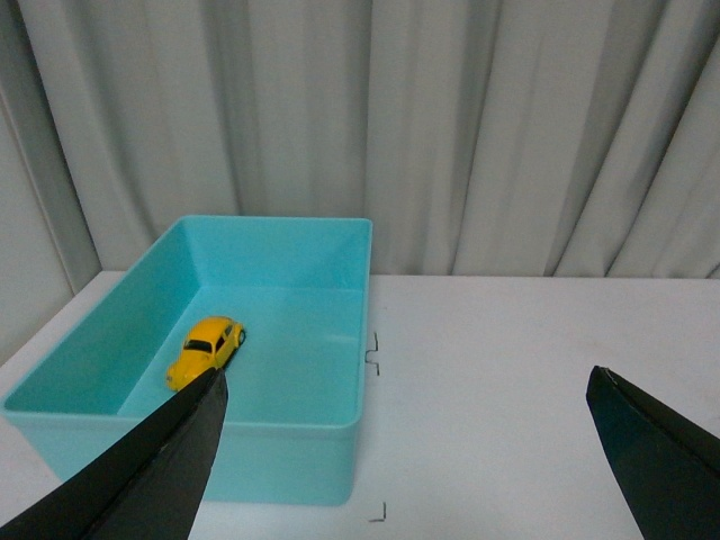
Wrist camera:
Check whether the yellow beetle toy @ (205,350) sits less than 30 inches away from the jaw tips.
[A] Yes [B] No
[A]
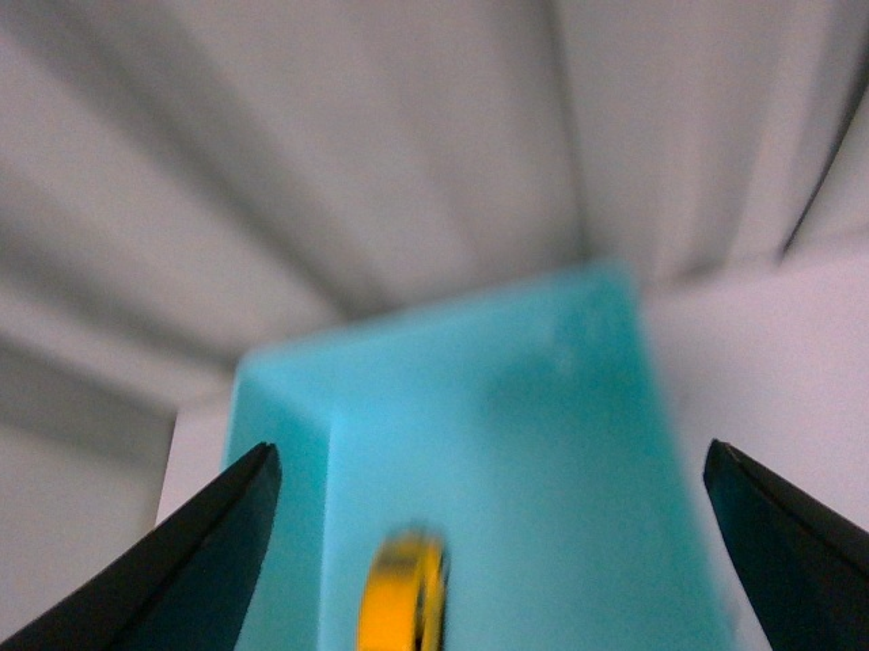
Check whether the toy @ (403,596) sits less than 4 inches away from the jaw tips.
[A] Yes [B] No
[B]
